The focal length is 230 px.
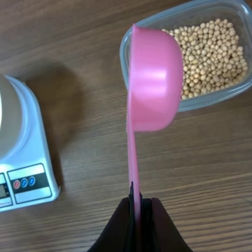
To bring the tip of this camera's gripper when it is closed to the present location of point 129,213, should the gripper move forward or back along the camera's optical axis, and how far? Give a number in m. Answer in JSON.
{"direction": "back", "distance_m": 0.017}

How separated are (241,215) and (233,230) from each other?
24mm

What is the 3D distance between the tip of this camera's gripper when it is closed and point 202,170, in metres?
0.25

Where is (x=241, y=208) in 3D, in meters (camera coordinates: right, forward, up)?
(0.158, 0.300, -0.113)

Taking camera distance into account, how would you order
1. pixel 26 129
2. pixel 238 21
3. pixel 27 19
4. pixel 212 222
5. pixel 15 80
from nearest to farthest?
1. pixel 238 21
2. pixel 212 222
3. pixel 26 129
4. pixel 15 80
5. pixel 27 19

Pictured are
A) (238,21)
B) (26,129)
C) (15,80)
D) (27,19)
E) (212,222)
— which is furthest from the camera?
(27,19)

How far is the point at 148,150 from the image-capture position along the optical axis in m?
0.34

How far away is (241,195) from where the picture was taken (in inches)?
11.84

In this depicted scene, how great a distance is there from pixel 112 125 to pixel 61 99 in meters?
0.10

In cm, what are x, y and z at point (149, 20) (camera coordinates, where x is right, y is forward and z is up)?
(2.9, 27.1, 12.7)

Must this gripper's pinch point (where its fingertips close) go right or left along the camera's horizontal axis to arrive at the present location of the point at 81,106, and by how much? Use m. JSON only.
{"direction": "left", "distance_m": 0.077}

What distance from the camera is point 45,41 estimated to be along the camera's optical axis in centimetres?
39.4

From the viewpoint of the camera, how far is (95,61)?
0.37 m

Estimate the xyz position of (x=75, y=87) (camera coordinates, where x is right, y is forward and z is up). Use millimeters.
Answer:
(-80, 374, 63)

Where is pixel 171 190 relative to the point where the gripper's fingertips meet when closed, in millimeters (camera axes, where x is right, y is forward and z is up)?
(60, 232, -60)

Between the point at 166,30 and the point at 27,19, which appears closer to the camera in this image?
the point at 166,30

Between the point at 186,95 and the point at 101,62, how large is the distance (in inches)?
6.10

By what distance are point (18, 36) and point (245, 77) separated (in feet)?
1.23

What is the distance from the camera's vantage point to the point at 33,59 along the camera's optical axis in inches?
15.66

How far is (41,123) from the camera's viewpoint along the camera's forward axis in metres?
0.37

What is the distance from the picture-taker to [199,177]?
1.039 ft

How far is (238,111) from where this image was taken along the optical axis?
307 mm

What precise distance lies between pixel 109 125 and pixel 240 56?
20.6 centimetres

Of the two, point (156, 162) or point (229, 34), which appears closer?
point (229, 34)

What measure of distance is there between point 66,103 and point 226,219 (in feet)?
0.97

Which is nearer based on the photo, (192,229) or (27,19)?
(192,229)

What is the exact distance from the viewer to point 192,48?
28.9cm
